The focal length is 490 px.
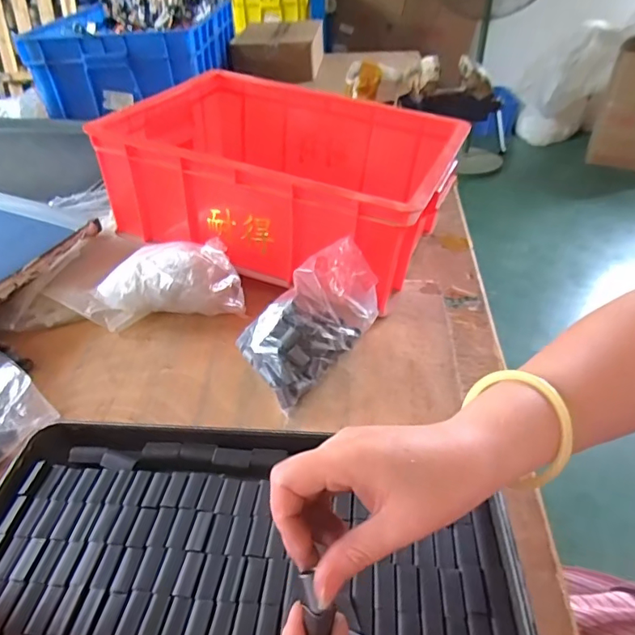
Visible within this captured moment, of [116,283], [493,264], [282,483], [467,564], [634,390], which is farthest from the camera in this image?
[493,264]

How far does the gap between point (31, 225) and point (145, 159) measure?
0.663 feet

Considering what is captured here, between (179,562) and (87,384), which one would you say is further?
(87,384)

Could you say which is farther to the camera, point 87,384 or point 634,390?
point 87,384

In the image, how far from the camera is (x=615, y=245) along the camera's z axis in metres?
2.175

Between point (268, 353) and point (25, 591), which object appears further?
point (268, 353)

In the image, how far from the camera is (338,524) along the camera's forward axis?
274 mm

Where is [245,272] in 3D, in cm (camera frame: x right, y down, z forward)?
(-8.9, -5.5, 61.1)

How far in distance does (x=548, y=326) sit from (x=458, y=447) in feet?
5.498

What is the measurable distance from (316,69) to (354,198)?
4.001 feet

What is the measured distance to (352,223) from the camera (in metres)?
0.518

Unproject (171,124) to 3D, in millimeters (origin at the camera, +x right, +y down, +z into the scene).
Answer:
(-203, -265, 701)

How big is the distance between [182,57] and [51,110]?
33.3 centimetres

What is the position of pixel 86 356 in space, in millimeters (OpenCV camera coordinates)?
(-252, 43, 532)

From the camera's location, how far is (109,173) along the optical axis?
60.1cm

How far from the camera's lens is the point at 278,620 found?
0.305 metres

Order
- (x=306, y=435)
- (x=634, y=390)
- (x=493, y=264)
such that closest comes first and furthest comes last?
(x=634, y=390), (x=306, y=435), (x=493, y=264)

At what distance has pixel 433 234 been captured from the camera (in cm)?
75.3

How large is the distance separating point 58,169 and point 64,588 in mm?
841

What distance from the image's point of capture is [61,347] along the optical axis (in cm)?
54.1

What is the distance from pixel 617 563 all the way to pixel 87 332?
0.622 metres

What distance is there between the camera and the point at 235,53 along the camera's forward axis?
1498 millimetres

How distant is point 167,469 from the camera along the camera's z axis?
1.324 feet
